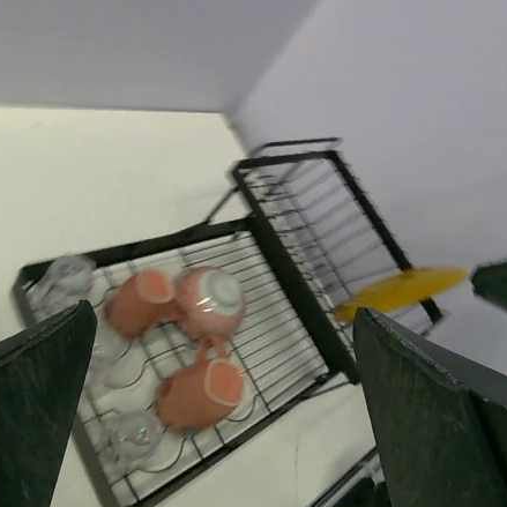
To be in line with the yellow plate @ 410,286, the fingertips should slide 0.171 meters to the right.
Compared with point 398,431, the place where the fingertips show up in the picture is higher.
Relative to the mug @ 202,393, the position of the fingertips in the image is higher.
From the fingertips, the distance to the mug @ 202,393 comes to 0.348 meters.
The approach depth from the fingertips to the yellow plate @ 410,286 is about 0.184 meters.
